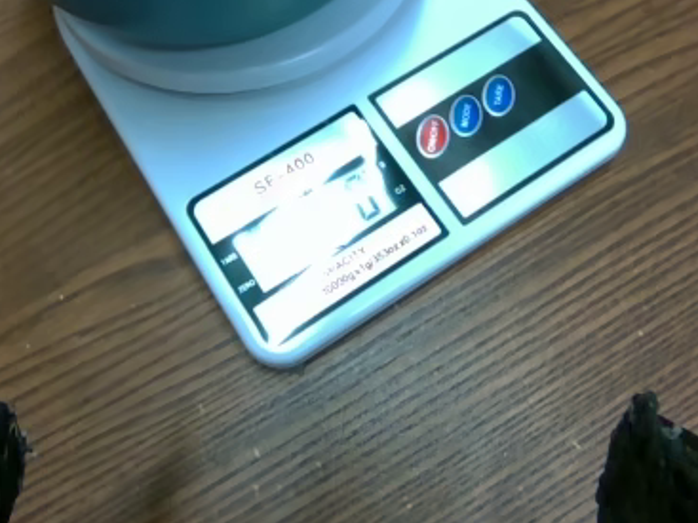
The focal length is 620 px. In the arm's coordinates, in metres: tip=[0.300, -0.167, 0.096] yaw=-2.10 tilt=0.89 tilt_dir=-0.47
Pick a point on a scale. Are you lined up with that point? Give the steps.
Scale: at (352, 141)
Spot straight below the gripper: (342, 471)
Error right in the image ≈ 0.005 m
Error up in the image ≈ 0.103 m
Image right, in the arm's axes = (cos(yaw), sin(yaw)) = (cos(-2.10), sin(-2.10)) = (-0.505, -0.863)
Image up, in the arm's axes = (-sin(yaw), cos(yaw)) = (0.863, -0.505)
Move = error right × image right + error up × image up = 0.005 × (-0.505, -0.863) + 0.103 × (0.863, -0.505) = (0.086, -0.056) m
Target = tip + move = (0.300, -0.167) + (0.086, -0.056) = (0.386, -0.223) m
Length of the move = √(0.086² + (-0.056)²) = 0.103 m
Lined up (within 0.02 m)? 0.103 ≥ 0.02, so no
